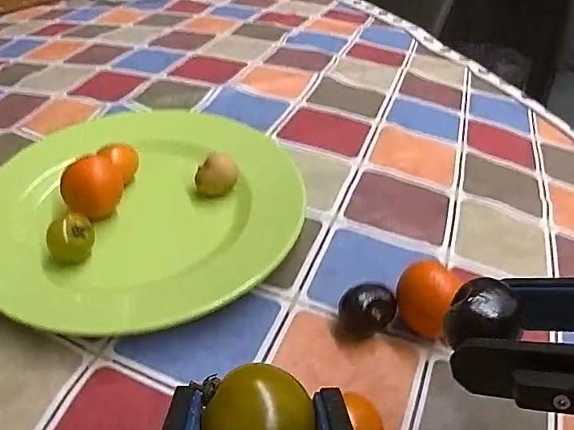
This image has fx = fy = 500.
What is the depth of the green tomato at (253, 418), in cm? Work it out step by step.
True size ≈ 2.7 cm
Edges: (202, 418), (314, 418)
Apparent size = 314 − 202 = 112 px
Distance = focal length × true size / apparent size = 500 × 2.7 / 112 = 12.1 cm
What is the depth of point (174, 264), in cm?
27.8
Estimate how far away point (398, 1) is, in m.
0.674
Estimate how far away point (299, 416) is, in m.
0.114
